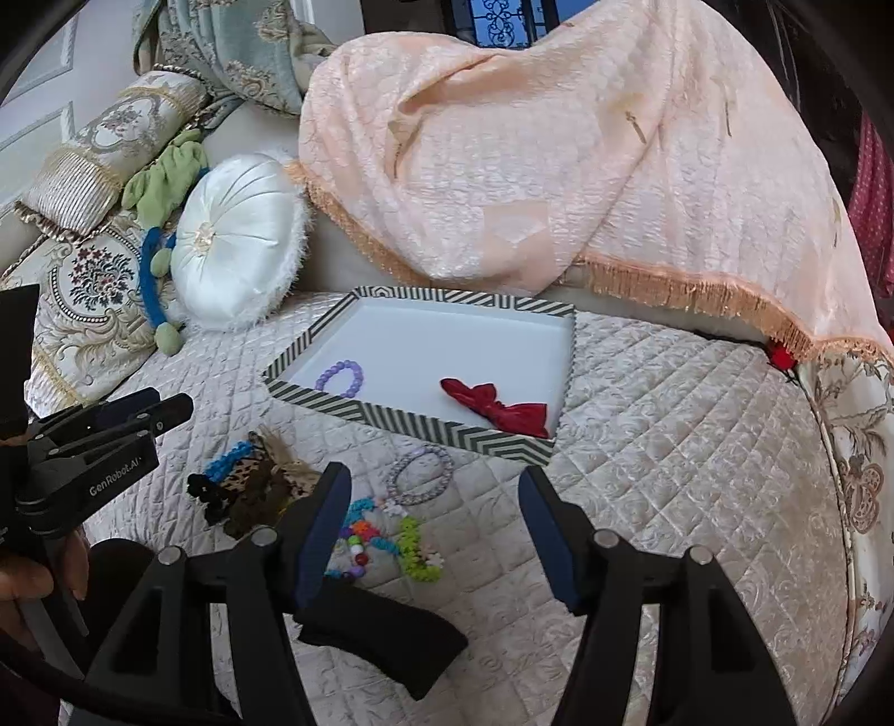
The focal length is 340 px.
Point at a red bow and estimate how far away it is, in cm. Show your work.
Location: (497, 407)
Endpoints: (440, 386), (545, 425)
Apparent span = √((545 − 440)² + (425 − 386)²) = 112 px
Real span ≈ 10.4 cm
Depth = focal length × real span ÷ apparent span = 340 × 10.4 ÷ 112 = 31.6 cm
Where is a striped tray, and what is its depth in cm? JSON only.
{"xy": [357, 415], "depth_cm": 33.5}
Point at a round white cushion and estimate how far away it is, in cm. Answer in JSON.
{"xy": [238, 251], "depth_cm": 49.6}
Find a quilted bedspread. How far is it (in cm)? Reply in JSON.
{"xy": [670, 447], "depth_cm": 26.3}
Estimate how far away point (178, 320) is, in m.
0.61
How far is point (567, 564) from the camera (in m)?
0.07
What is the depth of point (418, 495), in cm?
27.4
